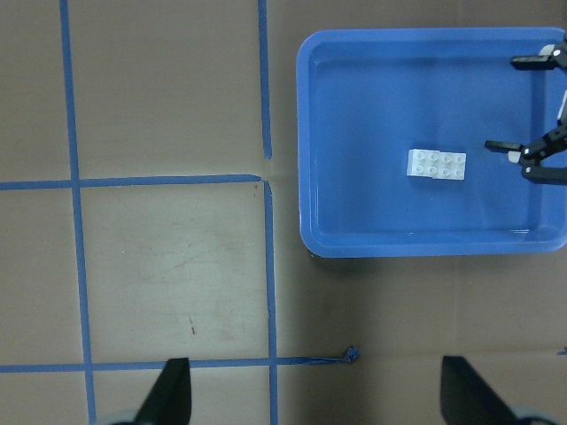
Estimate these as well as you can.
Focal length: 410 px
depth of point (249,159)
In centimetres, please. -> 51.2 centimetres.
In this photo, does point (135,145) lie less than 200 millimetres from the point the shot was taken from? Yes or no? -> No.
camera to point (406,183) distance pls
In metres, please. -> 0.515 metres.
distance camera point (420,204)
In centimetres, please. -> 51.7 centimetres.
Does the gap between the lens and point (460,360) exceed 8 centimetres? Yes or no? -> Yes.
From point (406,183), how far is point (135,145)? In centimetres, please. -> 34.0 centimetres.
